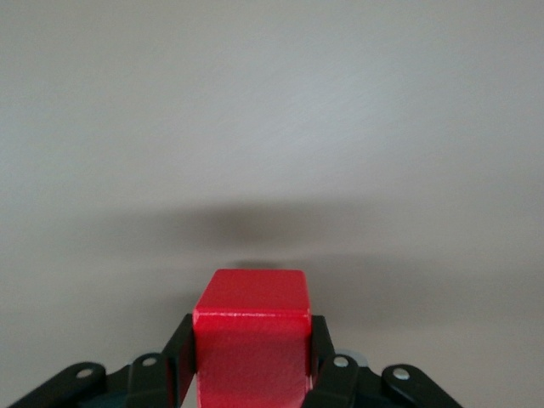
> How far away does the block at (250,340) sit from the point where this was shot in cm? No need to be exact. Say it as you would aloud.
Fourteen centimetres.
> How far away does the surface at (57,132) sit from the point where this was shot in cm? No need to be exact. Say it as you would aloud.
Twenty-one centimetres.
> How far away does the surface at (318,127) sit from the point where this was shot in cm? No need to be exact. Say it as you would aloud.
Twenty-one centimetres.
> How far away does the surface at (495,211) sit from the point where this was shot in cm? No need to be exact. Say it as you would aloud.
Twenty-two centimetres.
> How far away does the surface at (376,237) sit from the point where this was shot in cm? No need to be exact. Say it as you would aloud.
Twenty-two centimetres.
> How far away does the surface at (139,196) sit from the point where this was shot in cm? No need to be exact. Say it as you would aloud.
Twenty-two centimetres.
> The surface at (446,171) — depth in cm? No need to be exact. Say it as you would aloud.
Twenty-two centimetres.
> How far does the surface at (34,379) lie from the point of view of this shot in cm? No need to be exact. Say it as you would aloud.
Twenty-four centimetres.
